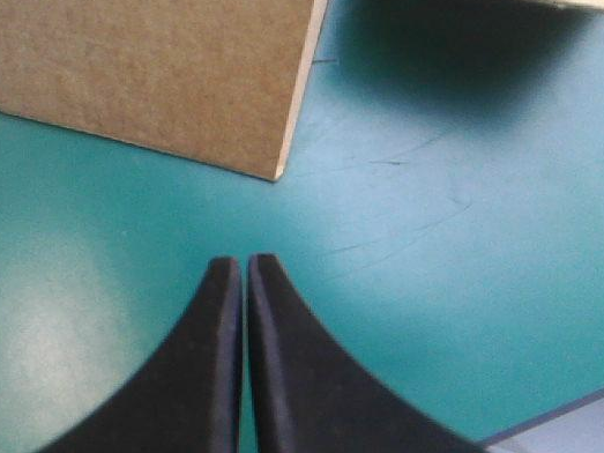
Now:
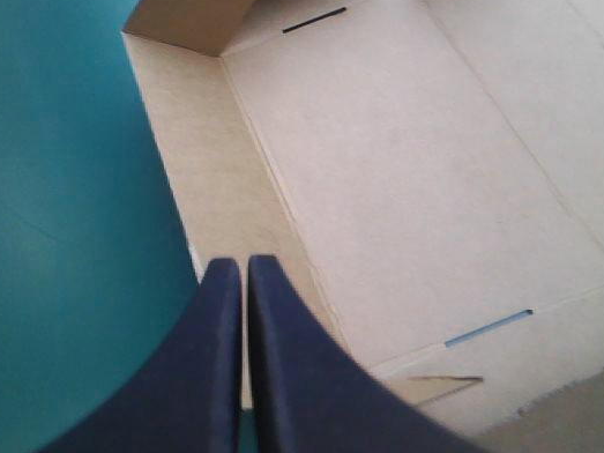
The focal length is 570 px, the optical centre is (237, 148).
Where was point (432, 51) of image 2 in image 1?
out of view
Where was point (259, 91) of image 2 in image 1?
out of view
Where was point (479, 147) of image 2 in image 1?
out of view
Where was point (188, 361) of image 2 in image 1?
on the gripper
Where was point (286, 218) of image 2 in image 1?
out of view
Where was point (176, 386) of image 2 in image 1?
on the gripper
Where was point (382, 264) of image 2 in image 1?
out of view
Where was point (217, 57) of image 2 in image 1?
out of view
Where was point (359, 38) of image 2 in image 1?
out of view
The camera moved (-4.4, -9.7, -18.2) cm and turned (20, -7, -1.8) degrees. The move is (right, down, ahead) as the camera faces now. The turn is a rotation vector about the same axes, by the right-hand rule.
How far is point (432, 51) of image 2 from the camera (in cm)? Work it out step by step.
In image 1: out of view, so can't triangulate
Depth by eye ≈ 46.6 cm
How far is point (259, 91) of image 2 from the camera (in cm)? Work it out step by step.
In image 1: out of view, so can't triangulate
Depth by eye ≈ 47.7 cm
